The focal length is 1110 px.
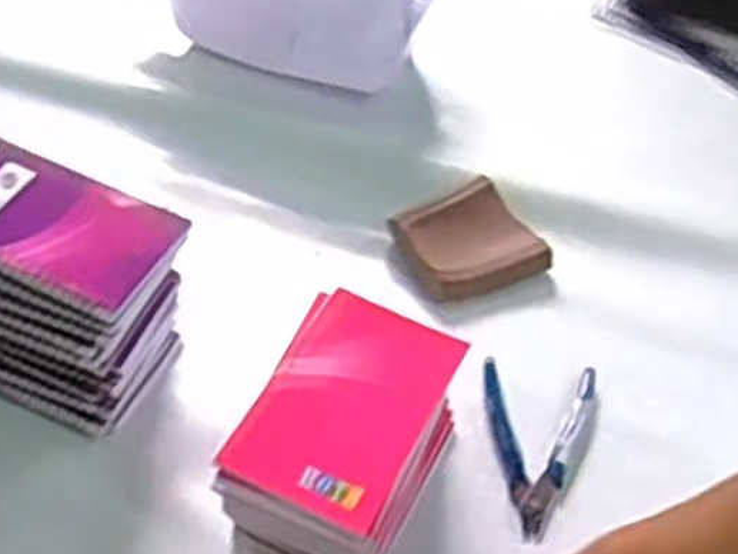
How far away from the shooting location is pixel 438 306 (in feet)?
2.48

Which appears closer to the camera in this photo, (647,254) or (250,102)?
(647,254)

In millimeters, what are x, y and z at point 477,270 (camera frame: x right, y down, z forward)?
(75, -4, 771)

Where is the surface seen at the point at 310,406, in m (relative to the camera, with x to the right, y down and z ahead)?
(-0.030, 0.065, 0.562)

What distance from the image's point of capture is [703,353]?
0.75 m

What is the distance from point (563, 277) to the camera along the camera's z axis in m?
0.78

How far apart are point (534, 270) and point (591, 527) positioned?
19.9cm

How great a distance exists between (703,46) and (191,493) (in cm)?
64.4

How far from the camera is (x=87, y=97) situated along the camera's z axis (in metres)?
0.86

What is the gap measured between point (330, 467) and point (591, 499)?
0.637 feet

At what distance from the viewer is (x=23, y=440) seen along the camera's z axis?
2.116ft

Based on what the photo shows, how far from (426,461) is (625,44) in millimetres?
574

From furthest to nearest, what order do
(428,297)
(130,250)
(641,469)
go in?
1. (428,297)
2. (641,469)
3. (130,250)

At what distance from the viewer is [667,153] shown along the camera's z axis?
101.8 centimetres

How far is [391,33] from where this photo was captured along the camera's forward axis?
86.6 cm

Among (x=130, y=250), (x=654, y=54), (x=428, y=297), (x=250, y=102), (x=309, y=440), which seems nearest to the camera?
(x=309, y=440)

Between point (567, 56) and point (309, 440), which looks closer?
point (309, 440)

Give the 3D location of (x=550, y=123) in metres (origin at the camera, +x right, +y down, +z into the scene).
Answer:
(0.170, -0.144, 1.050)

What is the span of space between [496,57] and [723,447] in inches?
23.02

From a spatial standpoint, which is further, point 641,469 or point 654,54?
point 654,54

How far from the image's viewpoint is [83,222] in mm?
617

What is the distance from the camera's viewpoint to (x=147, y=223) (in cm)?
62.6

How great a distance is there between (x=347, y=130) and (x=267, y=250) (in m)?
0.13
